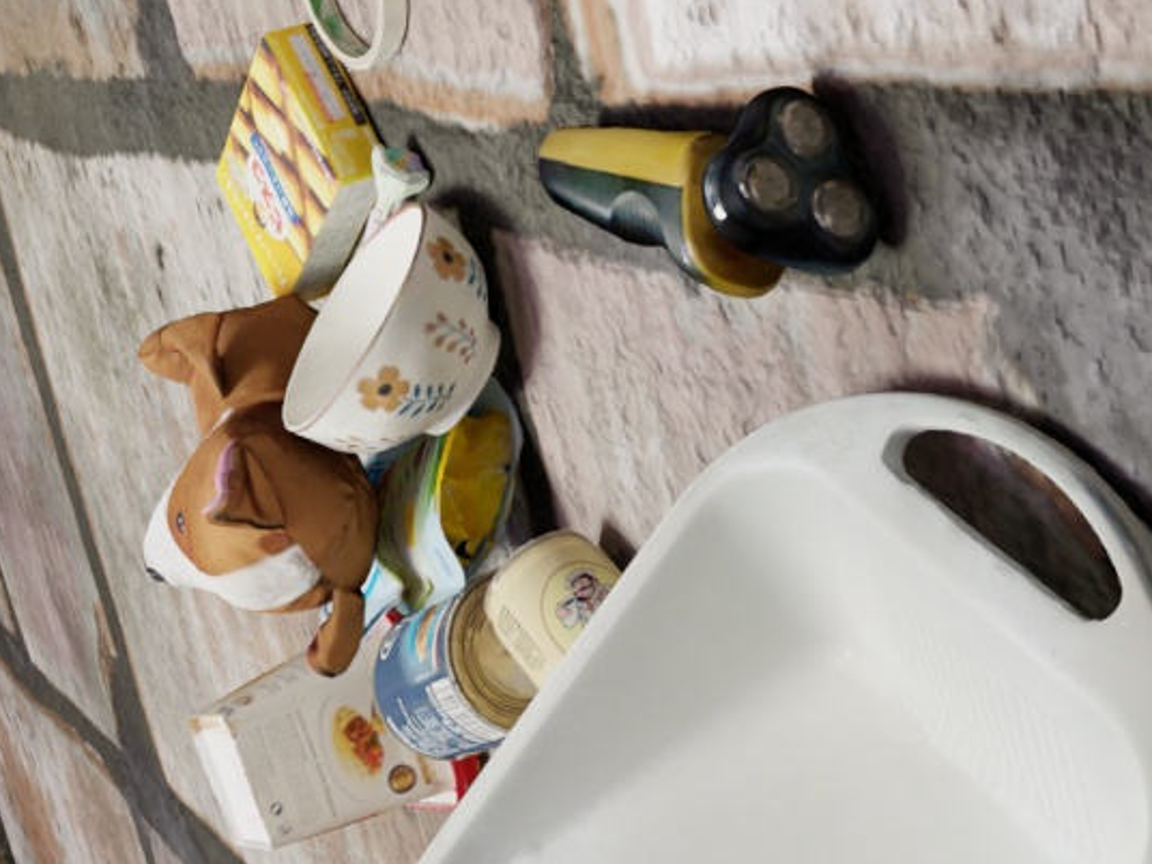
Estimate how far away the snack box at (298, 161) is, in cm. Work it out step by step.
Edge pixels: (338, 61), (266, 288)
Actual size ~ 11.7 cm
Apparent size = sqrt((338 - 266)**2 + (288 - 61)**2) = 238 px
Focal length ~ 1970 px
Distance from the camera = focal length * actual size / apparent size = 1970 * 11.7 / 238 = 96.8 cm
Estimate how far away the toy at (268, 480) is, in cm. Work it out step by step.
Edge pixels: (299, 298), (311, 669)
Actual size ~ 17.3 cm
Apparent size = sqrt((311 - 299)**2 + (669 - 298)**2) = 371 px
Distance from the camera = focal length * actual size / apparent size = 1970 * 17.3 / 371 = 91.9 cm
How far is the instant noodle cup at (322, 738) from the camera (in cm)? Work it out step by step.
Edge pixels: (228, 839), (445, 759)
Actual size ~ 12.5 cm
Apparent size = sqrt((445 - 228)**2 + (839 - 759)**2) = 231 px
Distance from the camera = focal length * actual size / apparent size = 1970 * 12.5 / 231 = 106.6 cm
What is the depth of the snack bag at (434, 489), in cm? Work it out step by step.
Edge pixels: (499, 383), (369, 626)
Actual size ~ 13.1 cm
Apparent size = sqrt((499 - 369)**2 + (626 - 383)**2) = 276 px
Distance from the camera = focal length * actual size / apparent size = 1970 * 13.1 / 276 = 93.5 cm
